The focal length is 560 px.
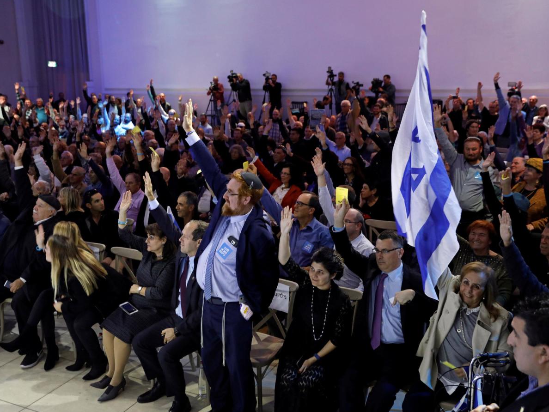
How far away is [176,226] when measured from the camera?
13.2 ft

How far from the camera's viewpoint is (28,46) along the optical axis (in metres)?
18.2

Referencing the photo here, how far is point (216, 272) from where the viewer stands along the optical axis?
3.22 meters

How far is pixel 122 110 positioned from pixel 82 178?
24.5 ft

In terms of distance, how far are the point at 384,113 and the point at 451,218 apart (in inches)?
271

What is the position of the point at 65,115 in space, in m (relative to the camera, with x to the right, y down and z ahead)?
(-4.81, -2.09, 12.90)

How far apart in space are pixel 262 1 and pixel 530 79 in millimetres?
6868

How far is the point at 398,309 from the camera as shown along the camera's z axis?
3220 millimetres

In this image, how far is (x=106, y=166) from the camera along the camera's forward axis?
25.9 feet

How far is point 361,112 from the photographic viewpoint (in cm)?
1034

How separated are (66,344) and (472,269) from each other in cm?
331

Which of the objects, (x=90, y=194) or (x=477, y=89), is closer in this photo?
(x=90, y=194)

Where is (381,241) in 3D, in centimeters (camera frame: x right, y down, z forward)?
(63, 21, 328)

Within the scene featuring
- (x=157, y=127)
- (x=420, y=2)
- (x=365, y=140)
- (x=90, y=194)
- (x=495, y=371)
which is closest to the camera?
(x=495, y=371)

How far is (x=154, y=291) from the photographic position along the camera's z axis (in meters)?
3.85

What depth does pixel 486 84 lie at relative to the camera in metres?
11.5

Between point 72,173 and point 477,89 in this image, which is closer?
point 72,173

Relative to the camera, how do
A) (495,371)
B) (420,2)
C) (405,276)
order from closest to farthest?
1. (495,371)
2. (405,276)
3. (420,2)

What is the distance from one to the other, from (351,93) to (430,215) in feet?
29.4

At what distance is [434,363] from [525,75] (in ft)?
31.8

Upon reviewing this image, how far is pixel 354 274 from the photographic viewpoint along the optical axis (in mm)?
4004

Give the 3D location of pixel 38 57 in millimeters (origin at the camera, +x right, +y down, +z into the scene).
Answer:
(-7777, -4888, 18460)

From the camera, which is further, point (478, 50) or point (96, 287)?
point (478, 50)
